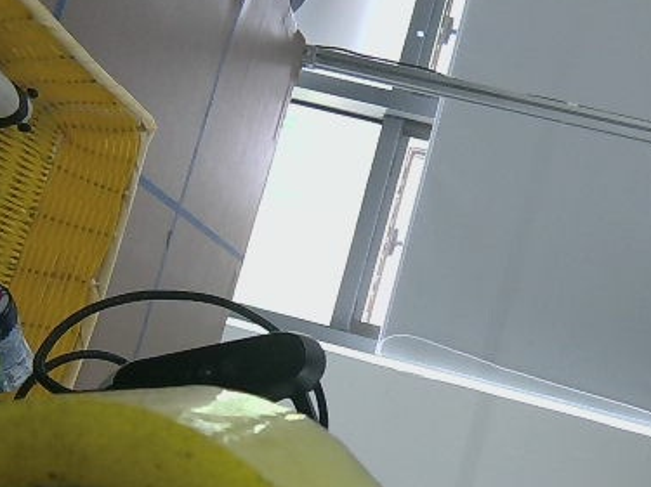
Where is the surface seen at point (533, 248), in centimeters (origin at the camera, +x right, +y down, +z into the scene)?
(60.0, 1.5, 230.5)

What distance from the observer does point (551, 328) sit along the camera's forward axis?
7.476 feet

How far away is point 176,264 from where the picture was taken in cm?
103.2

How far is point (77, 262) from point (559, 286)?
6.071 feet

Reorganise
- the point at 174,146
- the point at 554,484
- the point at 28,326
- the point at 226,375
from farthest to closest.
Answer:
1. the point at 554,484
2. the point at 174,146
3. the point at 28,326
4. the point at 226,375

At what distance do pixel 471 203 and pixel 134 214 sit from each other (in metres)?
1.596

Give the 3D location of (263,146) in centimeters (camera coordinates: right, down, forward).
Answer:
(-9.8, -15.3, 129.4)

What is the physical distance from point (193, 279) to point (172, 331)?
77 millimetres

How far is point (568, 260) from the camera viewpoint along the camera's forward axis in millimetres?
2289

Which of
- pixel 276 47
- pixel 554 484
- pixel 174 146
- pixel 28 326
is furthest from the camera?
pixel 554 484

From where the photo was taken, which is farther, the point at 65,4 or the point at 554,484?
the point at 554,484

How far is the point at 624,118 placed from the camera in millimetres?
1345

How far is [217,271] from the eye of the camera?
1211 millimetres

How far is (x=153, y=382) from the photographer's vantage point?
32.1 centimetres

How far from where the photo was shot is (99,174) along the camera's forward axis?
66.9 cm

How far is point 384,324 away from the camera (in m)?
2.336

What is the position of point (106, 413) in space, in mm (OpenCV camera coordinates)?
(-35, 27, 129)

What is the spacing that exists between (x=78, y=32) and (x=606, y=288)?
1.900 m

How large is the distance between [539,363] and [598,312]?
0.723 ft

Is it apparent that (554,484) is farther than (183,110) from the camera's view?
Yes

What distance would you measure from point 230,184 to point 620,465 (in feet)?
5.121

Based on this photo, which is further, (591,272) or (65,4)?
(591,272)

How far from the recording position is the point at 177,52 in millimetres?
889
